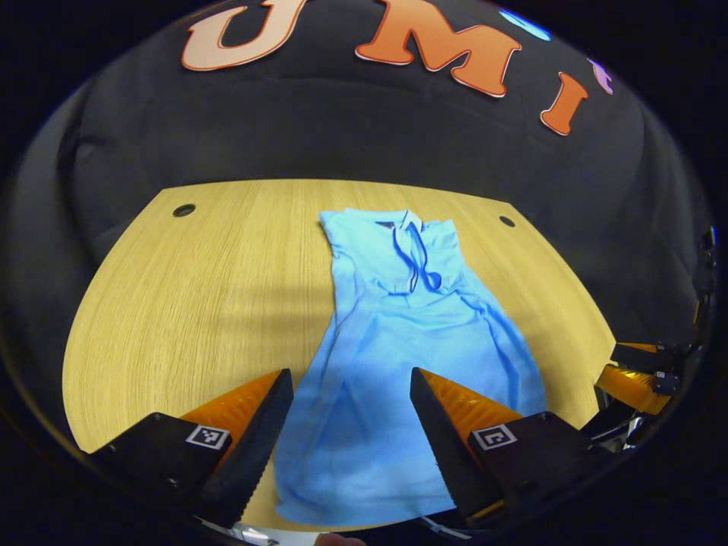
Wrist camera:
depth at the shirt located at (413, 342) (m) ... 0.290
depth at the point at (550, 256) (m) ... 0.541
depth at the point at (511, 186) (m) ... 0.644
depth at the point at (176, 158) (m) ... 0.387
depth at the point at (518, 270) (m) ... 0.457
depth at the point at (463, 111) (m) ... 0.414
